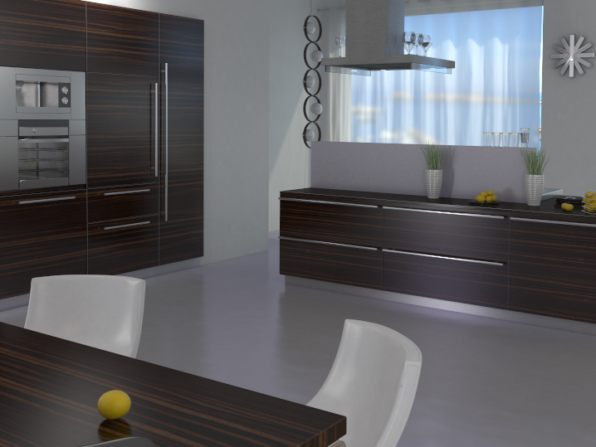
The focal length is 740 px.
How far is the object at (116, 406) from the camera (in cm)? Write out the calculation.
Edges: (97, 404), (130, 404)
Real span ≈ 8.3 cm
Span in the image = 130 - 97 = 33 px
Depth = focal length × real span / span in the image = 740 × 8.3 / 33 = 186.1 cm
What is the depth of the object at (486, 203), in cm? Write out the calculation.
Edges: (468, 202), (499, 204)
Real span ≈ 24.5 cm
Span in the image = √((499 - 468)² + (204 - 202)²) = 31 px
Depth = focal length × real span / span in the image = 740 × 24.5 / 31 = 584.8 cm
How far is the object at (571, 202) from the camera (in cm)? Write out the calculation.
Edges: (555, 202), (583, 202)
Real span ≈ 22.1 cm
Span in the image = 583 - 555 = 28 px
Depth = focal length × real span / span in the image = 740 × 22.1 / 28 = 584.1 cm
